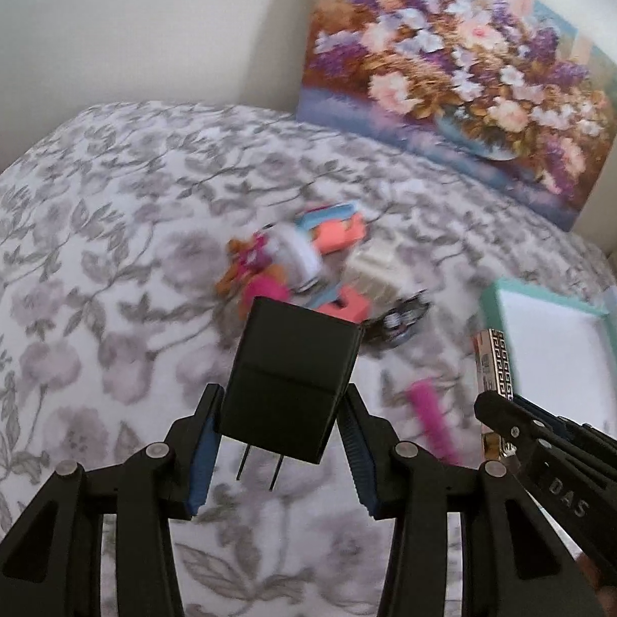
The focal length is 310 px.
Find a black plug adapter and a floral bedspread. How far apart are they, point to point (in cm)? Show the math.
Black plug adapter: at (292, 382), depth: about 9.9 cm
Floral bedspread: at (42, 289), depth: about 24.7 cm
Difference across the image: about 24.7 cm
Depth difference = 24.7 - 9.9 = 14.8 cm
Distance = sqrt(difference across the image^2 + depth difference^2) = sqrt(24.7^2 + 14.8^2) = 28.8 cm
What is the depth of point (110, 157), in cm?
37.6
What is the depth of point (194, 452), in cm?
7.5
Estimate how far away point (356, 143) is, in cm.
43.0
